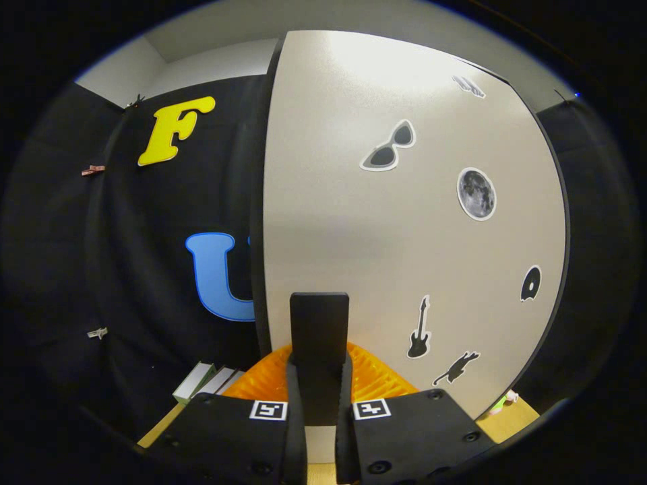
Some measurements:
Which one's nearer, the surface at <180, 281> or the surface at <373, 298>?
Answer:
surface at <373, 298>
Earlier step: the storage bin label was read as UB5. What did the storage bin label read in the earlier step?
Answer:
The storage bin label read UB5.
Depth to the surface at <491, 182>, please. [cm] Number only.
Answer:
14
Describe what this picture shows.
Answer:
A fisheye view from a gripper shows a large pale panel with stickers on it, next to black cloth with colourful letters, and something orange behind the gripper.
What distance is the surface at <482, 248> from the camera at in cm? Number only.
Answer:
14
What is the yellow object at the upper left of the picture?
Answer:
A letter F
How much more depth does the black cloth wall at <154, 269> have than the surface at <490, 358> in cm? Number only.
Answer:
40
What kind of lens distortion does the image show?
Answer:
Strong fisheye distortion
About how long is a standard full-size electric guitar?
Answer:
About one metre
